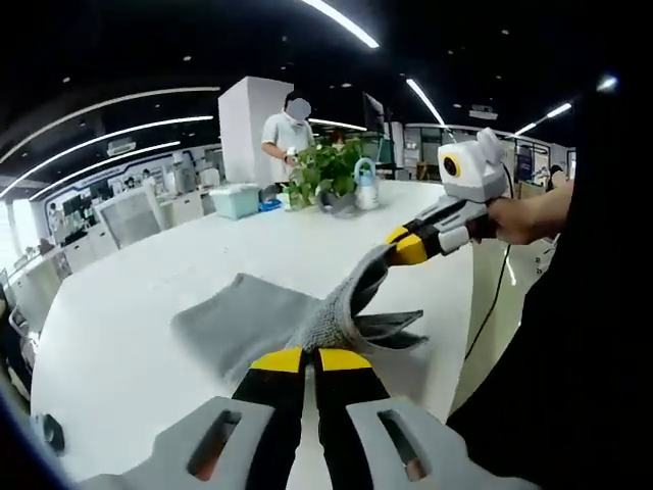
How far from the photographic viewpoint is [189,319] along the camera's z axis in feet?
0.951

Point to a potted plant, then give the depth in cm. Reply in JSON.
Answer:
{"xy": [324, 168], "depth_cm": 81.0}

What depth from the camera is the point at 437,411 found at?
5.78 inches

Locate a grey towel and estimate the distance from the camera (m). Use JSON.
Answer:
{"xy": [260, 316], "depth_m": 0.307}

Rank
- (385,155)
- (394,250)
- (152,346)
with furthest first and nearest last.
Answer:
(385,155)
(152,346)
(394,250)

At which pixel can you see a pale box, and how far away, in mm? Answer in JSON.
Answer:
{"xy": [236, 200], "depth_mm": 878}

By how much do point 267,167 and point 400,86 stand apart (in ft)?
10.574

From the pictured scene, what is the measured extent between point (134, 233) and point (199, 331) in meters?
1.120

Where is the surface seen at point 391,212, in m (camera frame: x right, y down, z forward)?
(0.286, -0.140, 0.802)

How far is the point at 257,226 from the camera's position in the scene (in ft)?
2.527

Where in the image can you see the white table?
(133, 306)

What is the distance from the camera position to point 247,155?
3159 mm

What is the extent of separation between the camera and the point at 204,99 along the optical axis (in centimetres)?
319.4

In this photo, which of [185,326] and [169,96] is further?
[169,96]

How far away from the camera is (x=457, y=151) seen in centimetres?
18.0

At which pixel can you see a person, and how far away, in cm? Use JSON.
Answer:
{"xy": [289, 133], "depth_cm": 154.9}

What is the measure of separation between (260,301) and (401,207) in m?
0.733

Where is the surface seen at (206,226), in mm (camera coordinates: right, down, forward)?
(-486, -100, 857)

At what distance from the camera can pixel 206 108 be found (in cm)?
358.0

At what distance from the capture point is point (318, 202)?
857mm

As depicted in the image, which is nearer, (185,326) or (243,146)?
(185,326)

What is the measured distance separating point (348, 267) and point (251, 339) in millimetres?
247
